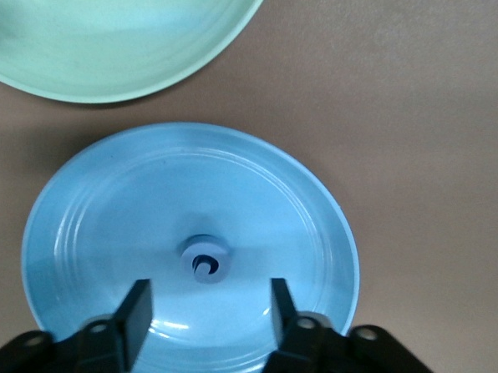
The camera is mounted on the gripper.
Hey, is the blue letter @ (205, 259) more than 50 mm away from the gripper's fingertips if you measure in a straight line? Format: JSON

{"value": false}

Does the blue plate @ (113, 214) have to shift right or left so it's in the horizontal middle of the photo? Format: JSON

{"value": "right"}

